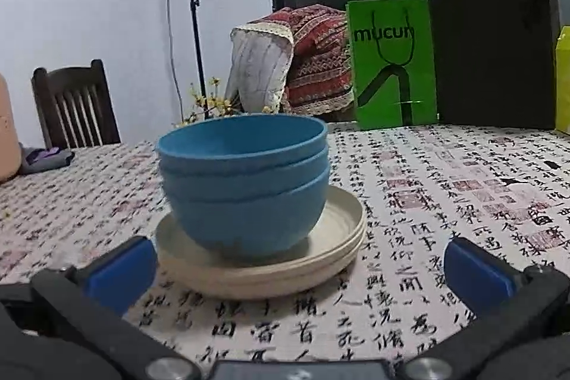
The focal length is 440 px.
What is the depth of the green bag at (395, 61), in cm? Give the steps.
Physical size ≈ 17.3 cm
Opposite edges: (352, 65), (433, 59)
Apparent size = √((433 - 352)² + (65 - 59)²) = 81 px
Distance = focal length · physical size / apparent size = 440 · 17.3 / 81 = 94.0 cm
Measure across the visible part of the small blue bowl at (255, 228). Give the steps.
Physical size ≈ 11.7 cm
Opposite edges: (186, 233), (322, 208)
Apparent size = √((322 - 186)² + (233 - 208)²) = 138 px
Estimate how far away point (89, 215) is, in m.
0.58
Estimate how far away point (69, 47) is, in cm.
137.7
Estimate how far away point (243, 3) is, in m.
2.22
